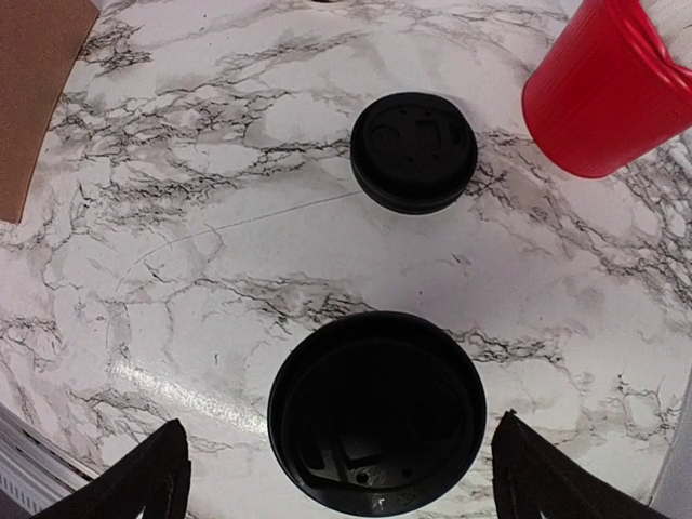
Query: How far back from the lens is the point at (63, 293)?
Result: That's 27.1 centimetres.
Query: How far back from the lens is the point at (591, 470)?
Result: That's 21.9 centimetres.
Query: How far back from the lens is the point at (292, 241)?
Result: That's 25.9 centimetres.
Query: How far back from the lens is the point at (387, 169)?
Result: That's 22.9 centimetres.
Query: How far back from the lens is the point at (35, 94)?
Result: That's 26.6 centimetres.
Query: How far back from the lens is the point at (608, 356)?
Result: That's 23.0 centimetres.
